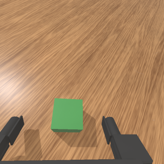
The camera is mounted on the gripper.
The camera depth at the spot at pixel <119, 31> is 236 millimeters.
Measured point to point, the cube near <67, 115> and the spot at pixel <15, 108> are 72 millimeters apart.
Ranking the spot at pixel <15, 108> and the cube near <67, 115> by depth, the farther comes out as the spot at pixel <15, 108>.
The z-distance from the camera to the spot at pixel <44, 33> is 202 millimeters.
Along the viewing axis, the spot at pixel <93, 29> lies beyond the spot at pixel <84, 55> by 42 millimeters.
